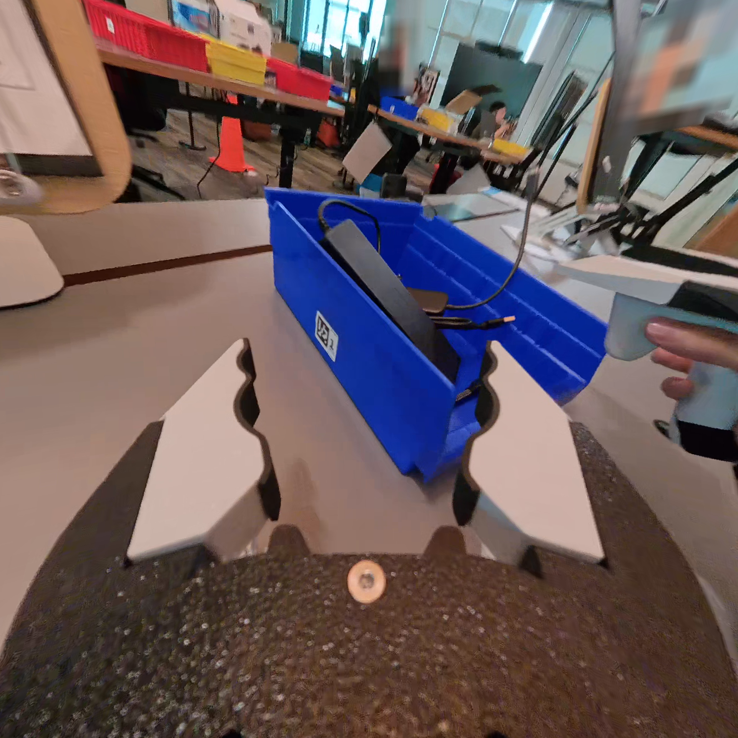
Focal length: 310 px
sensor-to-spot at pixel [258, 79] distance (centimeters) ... 148.2
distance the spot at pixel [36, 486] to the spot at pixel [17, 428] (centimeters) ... 4.5
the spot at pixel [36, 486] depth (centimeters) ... 16.8
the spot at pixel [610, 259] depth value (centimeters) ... 19.0
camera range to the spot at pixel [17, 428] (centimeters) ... 18.6
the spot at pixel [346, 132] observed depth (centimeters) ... 455.5
